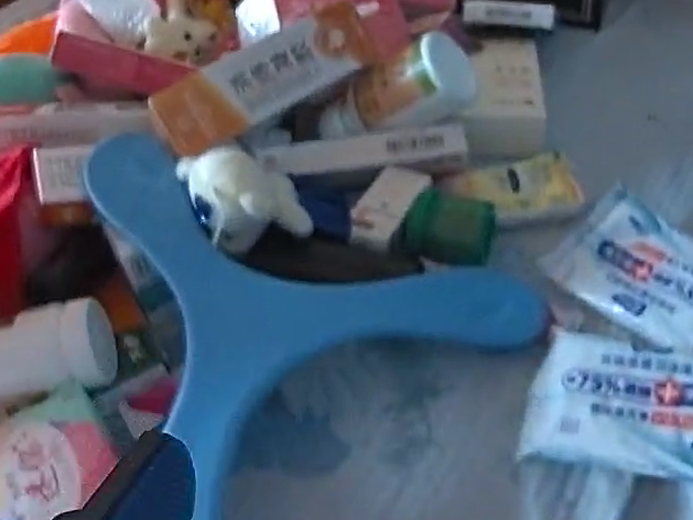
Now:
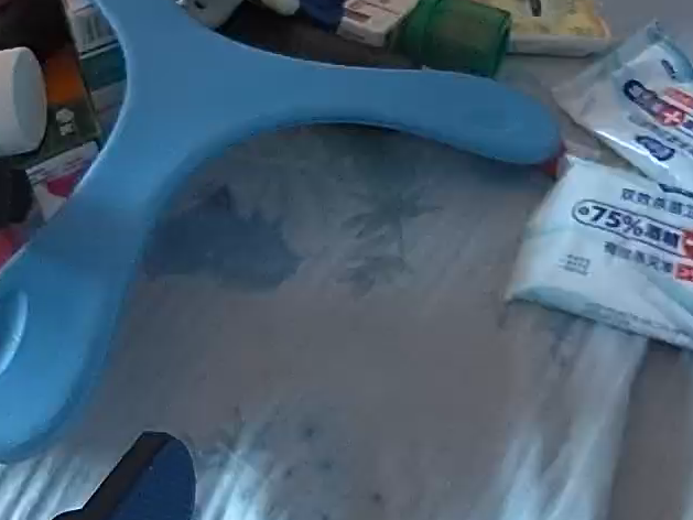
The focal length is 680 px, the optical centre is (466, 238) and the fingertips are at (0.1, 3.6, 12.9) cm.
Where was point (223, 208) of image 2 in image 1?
[279, 408]
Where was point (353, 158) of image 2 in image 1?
[378, 353]
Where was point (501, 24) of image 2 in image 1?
[487, 216]
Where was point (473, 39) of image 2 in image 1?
[464, 234]
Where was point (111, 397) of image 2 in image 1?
out of view
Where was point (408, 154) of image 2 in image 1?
[424, 341]
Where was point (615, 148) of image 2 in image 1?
[595, 309]
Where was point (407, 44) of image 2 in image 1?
[408, 244]
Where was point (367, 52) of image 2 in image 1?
[376, 260]
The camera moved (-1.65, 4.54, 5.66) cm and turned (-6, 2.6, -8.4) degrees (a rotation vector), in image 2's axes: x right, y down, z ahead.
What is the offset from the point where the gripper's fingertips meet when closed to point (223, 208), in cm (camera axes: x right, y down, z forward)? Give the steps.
Match in image 1: (279, 408)
Lens distortion: too large to triangulate
Estimated depth ≈ 26.3 cm
Right of the camera ≈ -9.9 cm
Down from the camera ≈ -1.2 cm
From the fingertips = (right, down, depth) - fingertips = (-9.9, -1.2, 26.3) - (0.1, 3.6, 12.9) = (-10.0, -4.8, 13.4) cm
Between the fingers? no
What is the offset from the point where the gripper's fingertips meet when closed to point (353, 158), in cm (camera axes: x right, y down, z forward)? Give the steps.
Match in image 1: (378, 353)
Lens distortion: small
Without the rotation = (378, 353) rotated by (6, -2.6, 8.4) degrees = (337, 265)
Shift in y = 265 - 158 = 107 px
Pixels from centre = 265 - 238 = 27 px
Depth = (focal length · move down - pixels from centre · move ahead) / shift = (680 · 4.54 - 27 · 5.66) / 107 = (3087.2 - 152.82) / 107 = 2934.38 / 107 = 27.4 cm
Right of the camera = (x - centre x) · depth / focal length = (353 - 466) · 27.4 / 680 = -4.6 cm
Down from the camera = (y - centre y) · depth / focal length = (158 - 238) · 27.4 / 680 = -3.2 cm
From the fingertips = (right, down, depth) - fingertips = (-4.6, -3.2, 27.4) - (0.1, 3.6, 12.9) = (-4.7, -6.8, 14.5) cm
Between the fingers? no
